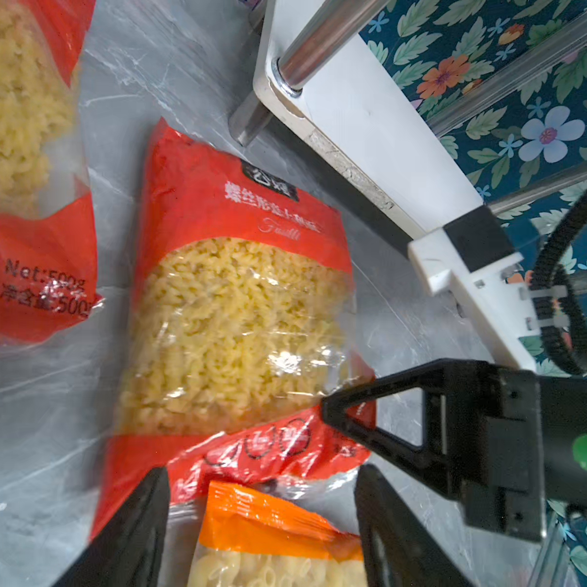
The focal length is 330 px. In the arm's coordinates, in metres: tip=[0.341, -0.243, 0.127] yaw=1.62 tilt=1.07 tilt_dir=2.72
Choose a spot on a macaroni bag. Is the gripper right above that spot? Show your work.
Macaroni bag: at (263, 543)
Going straight down, the gripper lands at: (127, 474)
Gap right in the picture: about 0.066 m
Gap up in the picture: about -0.031 m
Picture right, in the arm's axes = (cos(yaw), sin(yaw)) = (cos(1.62), sin(1.62)) = (-0.049, 0.999)
Picture up, in the arm's axes = (-sin(yaw), cos(yaw)) = (-0.999, -0.049)
Move = gap right * picture right + gap up * picture up = 0.066 * (-0.049, 0.999) + (-0.031) * (-0.999, -0.049) = (0.028, 0.067) m
New position = tip + move = (0.341, -0.243) + (0.028, 0.067) = (0.369, -0.176) m
Length of the move = sqrt(0.028^2 + 0.067^2) = 0.073 m
Lined up (within 0.02 m)? 0.073 >= 0.02, so no
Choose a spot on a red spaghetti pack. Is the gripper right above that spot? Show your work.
Red spaghetti pack: at (241, 325)
Going straight down, the gripper lands at: (127, 474)
Gap right in the picture: about 0.035 m
Gap up in the picture: about 0.071 m
Picture right, in the arm's axes = (cos(yaw), sin(yaw)) = (cos(1.62), sin(1.62)) = (-0.049, 0.999)
Picture up, in the arm's axes = (-sin(yaw), cos(yaw)) = (-0.999, -0.049)
Move = gap right * picture right + gap up * picture up = 0.035 * (-0.049, 0.999) + 0.071 * (-0.999, -0.049) = (-0.073, 0.031) m
New position = tip + move = (0.341, -0.243) + (-0.073, 0.031) = (0.268, -0.212) m
Length of the move = sqrt((-0.073)^2 + 0.031^2) = 0.079 m
Lined up (within 0.02 m)? 0.079 >= 0.02, so no
